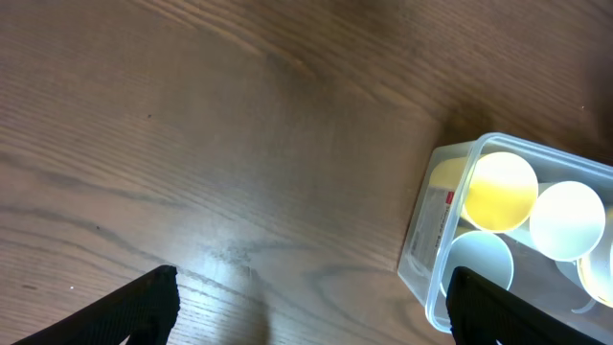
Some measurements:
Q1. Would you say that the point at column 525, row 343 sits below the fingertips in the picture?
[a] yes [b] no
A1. a

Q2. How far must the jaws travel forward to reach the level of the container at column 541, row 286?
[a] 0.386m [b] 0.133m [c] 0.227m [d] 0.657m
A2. c

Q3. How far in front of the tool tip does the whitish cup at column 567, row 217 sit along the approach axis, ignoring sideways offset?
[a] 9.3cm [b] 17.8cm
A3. b

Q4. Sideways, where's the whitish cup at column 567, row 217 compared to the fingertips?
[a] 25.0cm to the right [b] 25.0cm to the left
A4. a

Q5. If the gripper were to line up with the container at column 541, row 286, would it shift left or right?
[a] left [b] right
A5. b

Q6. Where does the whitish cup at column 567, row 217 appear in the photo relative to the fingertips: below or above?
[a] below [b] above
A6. b

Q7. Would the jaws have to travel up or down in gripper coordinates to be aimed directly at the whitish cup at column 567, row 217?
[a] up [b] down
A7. b

